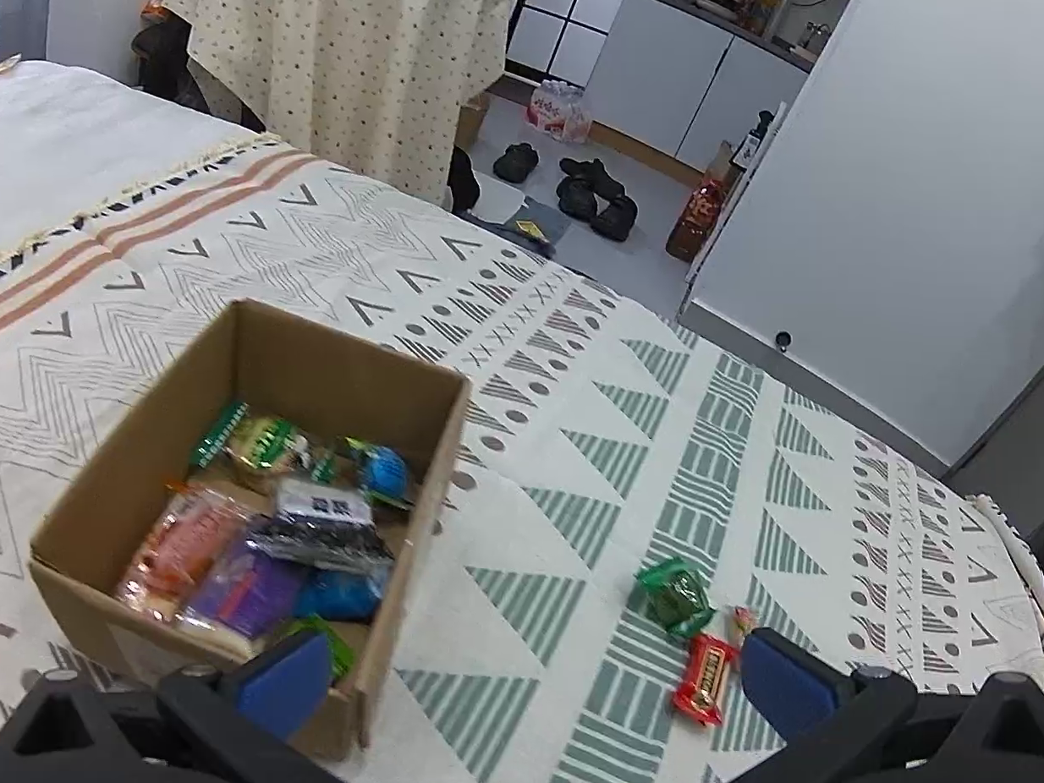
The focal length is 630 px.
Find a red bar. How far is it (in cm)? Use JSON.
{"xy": [707, 678], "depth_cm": 36.5}
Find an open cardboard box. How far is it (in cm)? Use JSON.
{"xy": [409, 393], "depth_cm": 35.5}
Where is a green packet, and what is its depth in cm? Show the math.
Pixel: (676, 592)
Edges: (660, 563), (697, 634)
Span in pixels = √((697 − 660)² + (634 − 563)²) = 80 px
Physical span ≈ 5.2 cm
Distance from the camera = focal length × physical span ÷ span in pixels = 630 × 5.2 ÷ 80 = 41.0 cm
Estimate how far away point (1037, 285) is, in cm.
115.7
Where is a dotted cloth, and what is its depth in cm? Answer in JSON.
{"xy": [342, 46], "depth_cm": 69.5}
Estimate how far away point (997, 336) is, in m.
1.295
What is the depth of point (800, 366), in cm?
158.4
